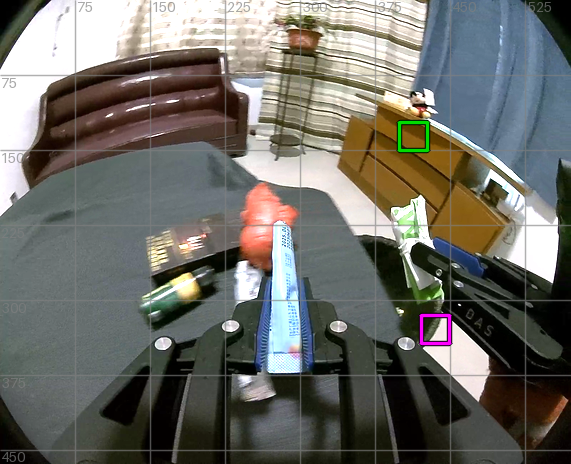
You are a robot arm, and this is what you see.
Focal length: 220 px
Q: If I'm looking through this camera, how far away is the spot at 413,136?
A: The spot at 413,136 sits about 97 centimeters away.
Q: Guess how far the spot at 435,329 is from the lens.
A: It's roughly 27 centimeters from the lens.
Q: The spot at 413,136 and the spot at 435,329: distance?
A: Around 106 centimeters, point to point.
